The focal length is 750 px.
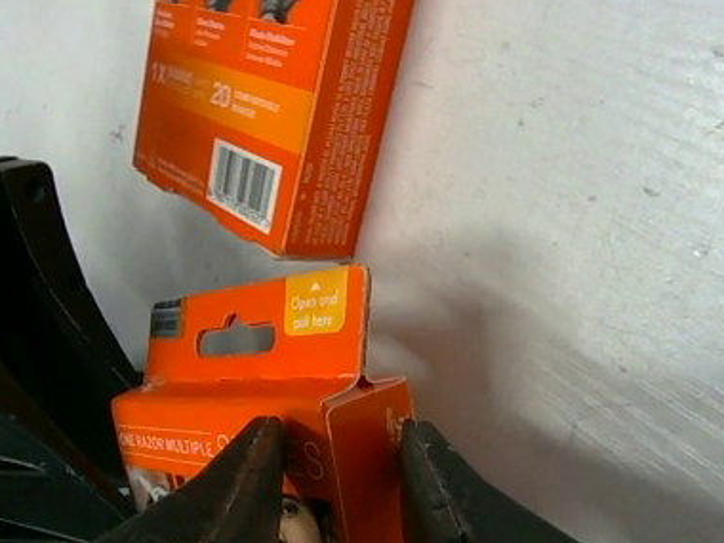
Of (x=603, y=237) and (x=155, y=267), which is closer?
(x=603, y=237)

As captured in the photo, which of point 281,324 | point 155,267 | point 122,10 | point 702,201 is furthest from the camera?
point 122,10

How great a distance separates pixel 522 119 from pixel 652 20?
0.105 ft

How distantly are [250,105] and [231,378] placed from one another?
0.073m

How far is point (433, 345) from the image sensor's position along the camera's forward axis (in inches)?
7.20

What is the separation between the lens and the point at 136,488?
7.81 inches

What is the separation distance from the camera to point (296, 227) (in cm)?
19.1

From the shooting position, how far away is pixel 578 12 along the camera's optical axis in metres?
0.155

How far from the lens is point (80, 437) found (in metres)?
0.236

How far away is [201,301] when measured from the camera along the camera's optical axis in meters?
0.191

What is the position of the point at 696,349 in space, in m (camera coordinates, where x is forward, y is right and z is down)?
(0.133, 0.059, 0.014)

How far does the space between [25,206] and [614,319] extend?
174 millimetres

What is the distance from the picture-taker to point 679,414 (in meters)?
0.135

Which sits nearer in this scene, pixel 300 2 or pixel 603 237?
pixel 603 237

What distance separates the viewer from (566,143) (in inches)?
6.13

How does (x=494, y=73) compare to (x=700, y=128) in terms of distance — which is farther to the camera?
(x=494, y=73)

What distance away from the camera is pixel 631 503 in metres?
0.141

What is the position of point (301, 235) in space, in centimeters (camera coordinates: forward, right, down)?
(19.3, -1.5, -0.9)

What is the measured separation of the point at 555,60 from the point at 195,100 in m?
0.111

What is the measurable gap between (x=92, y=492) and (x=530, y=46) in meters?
0.158

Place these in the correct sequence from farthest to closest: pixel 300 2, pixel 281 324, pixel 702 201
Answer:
pixel 300 2, pixel 281 324, pixel 702 201

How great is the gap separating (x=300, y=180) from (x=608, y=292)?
0.260 feet

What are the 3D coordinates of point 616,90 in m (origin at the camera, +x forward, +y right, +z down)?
(0.147, 0.049, -0.034)
